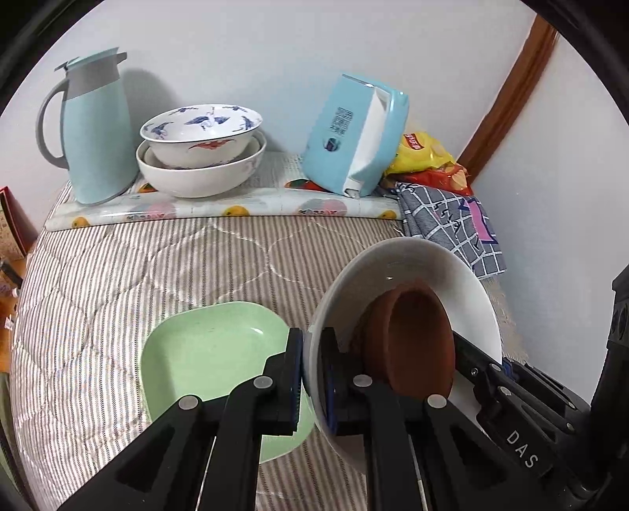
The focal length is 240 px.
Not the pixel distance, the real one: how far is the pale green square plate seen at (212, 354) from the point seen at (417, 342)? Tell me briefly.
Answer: Somewhere around 17.6 centimeters.
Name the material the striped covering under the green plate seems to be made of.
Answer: Quilted fabric
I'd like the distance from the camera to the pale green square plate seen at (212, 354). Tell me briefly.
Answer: Depth: 20.4 centimeters.
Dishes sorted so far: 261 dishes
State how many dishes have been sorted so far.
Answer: 261 dishes
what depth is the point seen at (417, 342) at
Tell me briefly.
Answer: 12.2 centimeters, roughly.
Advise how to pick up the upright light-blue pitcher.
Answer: Grip it by its grey handle.
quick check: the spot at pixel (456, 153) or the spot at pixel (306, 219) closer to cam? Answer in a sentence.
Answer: The spot at pixel (306, 219) sits closer.
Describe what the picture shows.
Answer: A black gripper holds a white bowl with a brown bowl in it over a striped quilted surface, with a green plate, stacked bowls, a blue pitcher, a light-blue appliance and snack packets around it.
